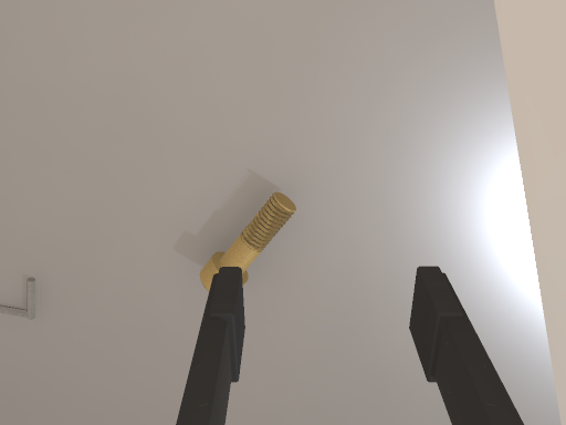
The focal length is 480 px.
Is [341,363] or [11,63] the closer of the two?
[11,63]

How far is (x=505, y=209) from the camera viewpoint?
27.8 cm

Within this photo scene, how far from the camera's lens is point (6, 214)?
27.8 cm

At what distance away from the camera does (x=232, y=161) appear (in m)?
0.264

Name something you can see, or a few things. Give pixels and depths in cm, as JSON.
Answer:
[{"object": "bolt", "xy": [251, 238], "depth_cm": 26.4}]

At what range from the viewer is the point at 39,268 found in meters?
0.295

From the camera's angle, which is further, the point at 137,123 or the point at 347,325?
the point at 347,325

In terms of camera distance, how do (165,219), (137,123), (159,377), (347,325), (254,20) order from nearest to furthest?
(254,20)
(137,123)
(165,219)
(347,325)
(159,377)

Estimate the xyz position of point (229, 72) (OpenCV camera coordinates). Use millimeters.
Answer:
(-27, -70, 242)

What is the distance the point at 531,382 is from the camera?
1.117 feet

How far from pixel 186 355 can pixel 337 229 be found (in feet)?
0.453

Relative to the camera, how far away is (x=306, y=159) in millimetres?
263

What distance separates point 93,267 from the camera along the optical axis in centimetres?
29.5

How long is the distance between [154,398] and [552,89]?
1.044ft

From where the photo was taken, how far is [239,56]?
23.9 cm

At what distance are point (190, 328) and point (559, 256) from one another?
0.771 ft

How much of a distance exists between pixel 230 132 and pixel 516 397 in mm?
278

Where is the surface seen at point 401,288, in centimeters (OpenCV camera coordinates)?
(7.4, 4.7, 30.3)
